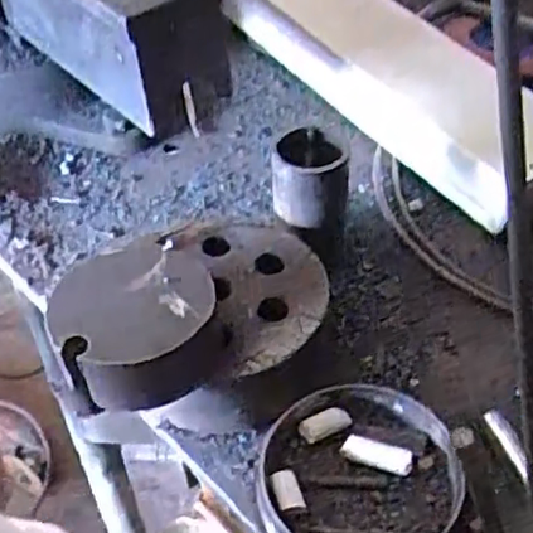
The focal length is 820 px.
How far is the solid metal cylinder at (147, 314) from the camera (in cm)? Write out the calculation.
Opposite edges: (52, 344), (215, 286)
True size: about 7.8 cm
Size in the image = sqrt((215 - 52)^2 + (344 - 286)^2) = 173 px
Depth = focal length * true size / size in the image = 820 * 7.8 / 173 = 37.0 cm
